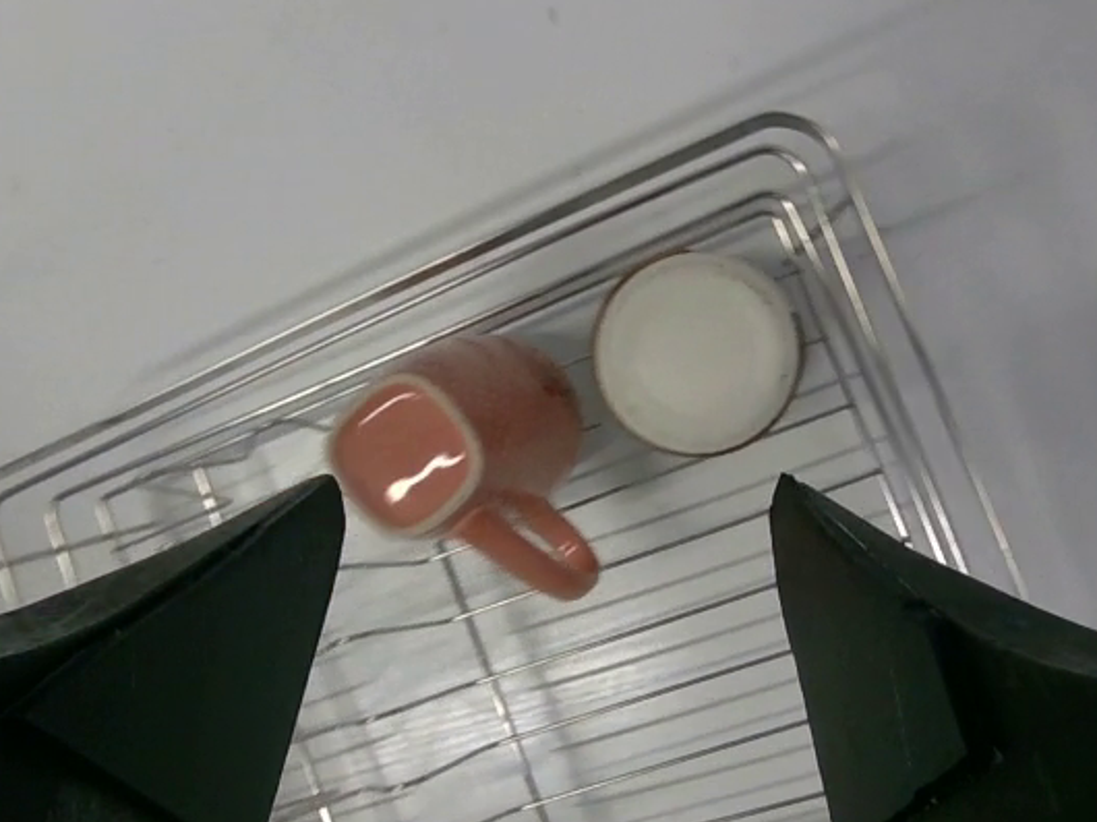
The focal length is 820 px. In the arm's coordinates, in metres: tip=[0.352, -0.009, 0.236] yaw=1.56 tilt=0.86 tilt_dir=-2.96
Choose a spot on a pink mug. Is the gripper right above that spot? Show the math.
Pink mug: at (466, 433)
Where the gripper would land: (651, 441)
Error right in the picture ≈ -0.056 m
Error up in the picture ≈ 0.003 m
Picture right, in the arm's axes = (cos(yaw), sin(yaw)) = (cos(1.56), sin(1.56)) = (0.011, 1.000)
Picture up, in the arm's axes = (-sin(yaw), cos(yaw)) = (-1.000, 0.011)
Move = error right * picture right + error up * picture up = -0.056 * (0.011, 1.000) + 0.003 * (-1.000, 0.011) = (-0.004, -0.056) m
New position = tip + move = (0.352, -0.009) + (-0.004, -0.056) = (0.348, -0.065) m
Distance to move = sqrt((-0.004)^2 + (-0.056)^2) = 0.056 m
Lined up (within 0.02 m)? 0.056 >= 0.02, so no
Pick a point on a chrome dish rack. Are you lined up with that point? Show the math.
Chrome dish rack: at (503, 742)
Where the gripper would land: (651, 441)
Error right in the picture ≈ -0.089 m
Error up in the picture ≈ -0.159 m
Picture right, in the arm's axes = (cos(yaw), sin(yaw)) = (cos(1.56), sin(1.56)) = (0.011, 1.000)
Picture up, in the arm's axes = (-sin(yaw), cos(yaw)) = (-1.000, 0.011)
Move = error right * picture right + error up * picture up = -0.089 * (0.011, 1.000) + (-0.159) * (-1.000, 0.011) = (0.158, -0.091) m
New position = tip + move = (0.352, -0.009) + (0.158, -0.091) = (0.510, -0.100) m
Distance to move = sqrt(0.158^2 + (-0.091)^2) = 0.182 m
Lined up (within 0.02 m)? 0.182 >= 0.02, so no
